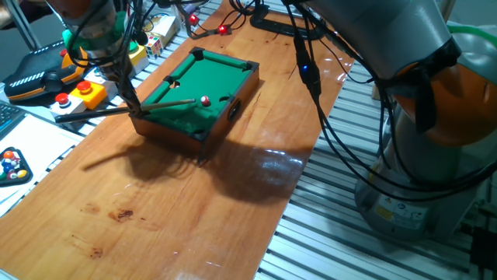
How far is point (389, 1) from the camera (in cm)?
47.2
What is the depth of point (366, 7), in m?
0.478
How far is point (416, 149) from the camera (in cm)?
66.2
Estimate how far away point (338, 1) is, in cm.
48.1
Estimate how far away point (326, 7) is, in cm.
49.6
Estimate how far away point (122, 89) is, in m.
0.811
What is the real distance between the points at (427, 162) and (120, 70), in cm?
65.2
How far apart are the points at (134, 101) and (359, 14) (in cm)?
54.7
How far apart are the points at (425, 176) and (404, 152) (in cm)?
5.5
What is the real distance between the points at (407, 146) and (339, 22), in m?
0.294
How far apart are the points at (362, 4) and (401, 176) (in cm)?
34.7
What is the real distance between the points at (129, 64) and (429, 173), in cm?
65.6
